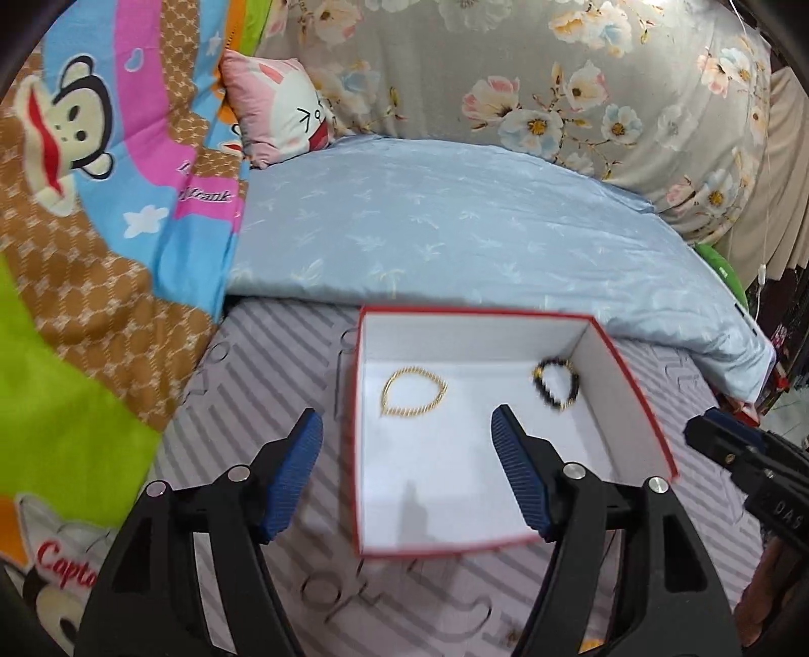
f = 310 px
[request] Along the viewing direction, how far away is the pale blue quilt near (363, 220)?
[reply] Approximately 42.5 cm.
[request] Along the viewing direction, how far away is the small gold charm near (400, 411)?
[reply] Approximately 25.0 cm.
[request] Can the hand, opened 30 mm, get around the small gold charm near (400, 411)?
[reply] No.
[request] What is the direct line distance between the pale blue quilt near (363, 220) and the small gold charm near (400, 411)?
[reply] Approximately 29.0 cm.
